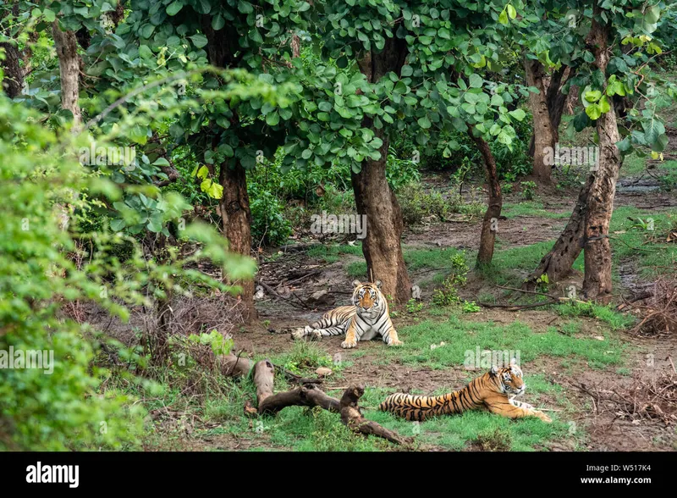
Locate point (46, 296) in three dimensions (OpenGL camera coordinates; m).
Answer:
(-1.31, -0.21, -3.61)

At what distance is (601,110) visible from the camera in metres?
10.5

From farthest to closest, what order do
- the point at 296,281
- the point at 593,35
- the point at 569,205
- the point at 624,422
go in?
the point at 569,205, the point at 296,281, the point at 593,35, the point at 624,422

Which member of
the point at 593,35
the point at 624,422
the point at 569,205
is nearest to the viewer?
the point at 624,422

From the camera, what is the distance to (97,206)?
25.7ft

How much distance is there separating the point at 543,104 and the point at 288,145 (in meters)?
10.7

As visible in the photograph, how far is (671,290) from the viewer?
1018 cm

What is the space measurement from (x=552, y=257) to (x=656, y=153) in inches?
82.5

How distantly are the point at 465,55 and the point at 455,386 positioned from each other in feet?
14.3

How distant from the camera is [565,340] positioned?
9.76 metres

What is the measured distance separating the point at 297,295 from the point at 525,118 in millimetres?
11130

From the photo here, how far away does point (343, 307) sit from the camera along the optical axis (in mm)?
11477

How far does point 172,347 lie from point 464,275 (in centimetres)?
588

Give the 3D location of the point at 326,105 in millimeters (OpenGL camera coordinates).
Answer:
(-147, 1720, -9672)

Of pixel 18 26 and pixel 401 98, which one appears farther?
pixel 401 98

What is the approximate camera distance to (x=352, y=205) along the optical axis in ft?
53.3

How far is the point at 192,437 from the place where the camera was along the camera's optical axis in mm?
6988

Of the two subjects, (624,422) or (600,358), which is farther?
(600,358)

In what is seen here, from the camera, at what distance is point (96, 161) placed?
7.00 metres

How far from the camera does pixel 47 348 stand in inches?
148

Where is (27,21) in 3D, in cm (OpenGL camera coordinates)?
(-297, 217, -769)

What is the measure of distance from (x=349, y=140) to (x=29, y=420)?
6.68 m

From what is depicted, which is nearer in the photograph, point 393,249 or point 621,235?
point 393,249
